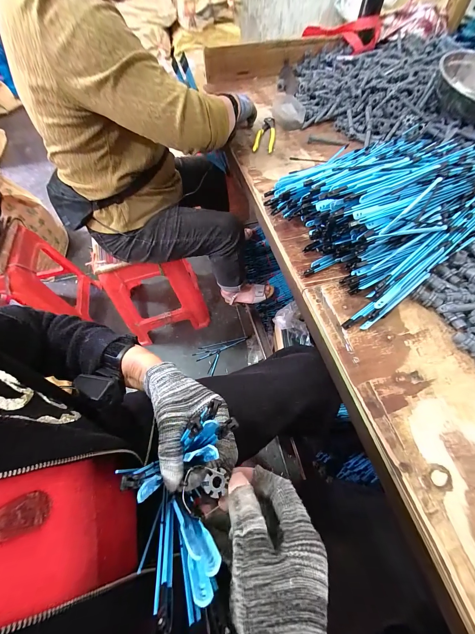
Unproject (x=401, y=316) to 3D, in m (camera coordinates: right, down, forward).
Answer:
(0.248, -0.001, 0.363)

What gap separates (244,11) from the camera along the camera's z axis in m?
1.786

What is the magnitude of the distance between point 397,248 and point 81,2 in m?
0.594

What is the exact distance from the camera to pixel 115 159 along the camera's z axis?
56.6 centimetres

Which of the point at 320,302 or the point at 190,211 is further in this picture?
the point at 190,211

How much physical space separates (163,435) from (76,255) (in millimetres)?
1734

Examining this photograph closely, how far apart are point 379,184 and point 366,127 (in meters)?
0.405

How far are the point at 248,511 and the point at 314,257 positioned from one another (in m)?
0.373

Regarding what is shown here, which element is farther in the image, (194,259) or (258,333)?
(194,259)

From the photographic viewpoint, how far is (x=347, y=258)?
40.0cm

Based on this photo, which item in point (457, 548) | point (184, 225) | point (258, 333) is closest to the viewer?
point (457, 548)

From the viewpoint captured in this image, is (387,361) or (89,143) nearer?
(387,361)

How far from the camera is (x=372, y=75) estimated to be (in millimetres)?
669

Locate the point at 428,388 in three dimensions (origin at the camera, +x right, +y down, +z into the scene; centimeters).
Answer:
(24.6, 9.2, 31.0)

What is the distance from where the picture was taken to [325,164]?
0.518 meters

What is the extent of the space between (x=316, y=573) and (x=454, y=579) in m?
0.186

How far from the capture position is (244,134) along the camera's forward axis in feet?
2.196

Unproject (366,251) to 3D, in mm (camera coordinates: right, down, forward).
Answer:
(201, -102, 374)

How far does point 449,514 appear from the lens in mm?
247

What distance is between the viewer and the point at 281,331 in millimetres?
958

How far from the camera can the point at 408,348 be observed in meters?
0.338

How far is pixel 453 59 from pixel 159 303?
1.365 metres

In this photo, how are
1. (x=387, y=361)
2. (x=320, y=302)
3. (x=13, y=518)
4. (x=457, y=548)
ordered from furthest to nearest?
(x=320, y=302) → (x=387, y=361) → (x=457, y=548) → (x=13, y=518)
